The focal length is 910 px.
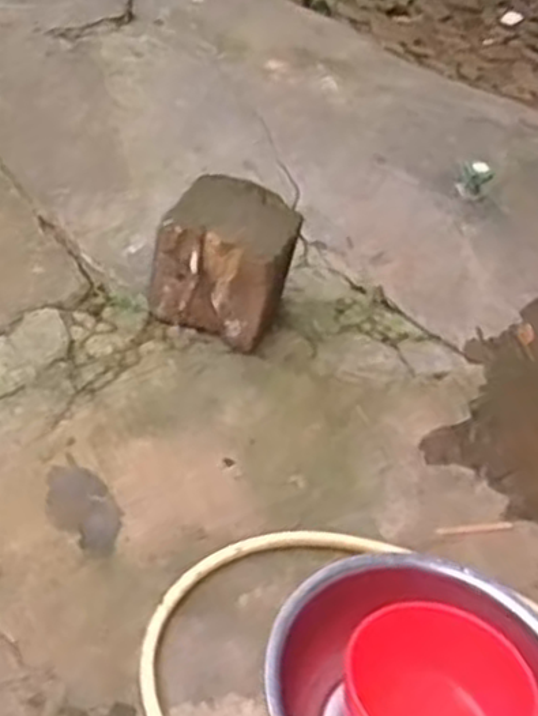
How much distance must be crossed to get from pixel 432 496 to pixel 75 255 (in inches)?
28.81

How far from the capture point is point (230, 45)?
227.2 centimetres

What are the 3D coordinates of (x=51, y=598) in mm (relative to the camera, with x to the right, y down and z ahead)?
(-275, 300, 1120)

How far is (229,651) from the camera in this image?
111.3cm

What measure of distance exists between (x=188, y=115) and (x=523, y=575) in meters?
1.198

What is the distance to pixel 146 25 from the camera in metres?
2.298

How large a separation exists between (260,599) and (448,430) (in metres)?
0.461

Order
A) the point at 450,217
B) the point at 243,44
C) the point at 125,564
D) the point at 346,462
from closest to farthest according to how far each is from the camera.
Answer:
the point at 125,564 → the point at 346,462 → the point at 450,217 → the point at 243,44

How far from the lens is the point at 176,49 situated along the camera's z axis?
7.249 feet

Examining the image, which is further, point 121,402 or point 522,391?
point 522,391

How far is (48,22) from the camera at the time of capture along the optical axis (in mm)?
2208

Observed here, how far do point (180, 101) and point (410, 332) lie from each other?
80.2cm

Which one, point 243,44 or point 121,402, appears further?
point 243,44

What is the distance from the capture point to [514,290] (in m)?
1.770

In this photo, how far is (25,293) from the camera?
1.489 meters

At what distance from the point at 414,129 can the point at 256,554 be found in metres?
1.242

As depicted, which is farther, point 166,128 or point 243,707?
point 166,128

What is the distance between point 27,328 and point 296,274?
1.618ft

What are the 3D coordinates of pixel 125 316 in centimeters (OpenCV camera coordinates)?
(-24.3, -7.1, 151.4)

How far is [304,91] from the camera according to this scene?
6.979 ft

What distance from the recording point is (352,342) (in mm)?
1564

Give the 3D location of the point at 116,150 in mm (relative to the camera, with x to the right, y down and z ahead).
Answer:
(-317, -429, 1853)

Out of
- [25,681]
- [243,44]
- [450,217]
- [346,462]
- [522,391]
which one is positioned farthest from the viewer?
[243,44]
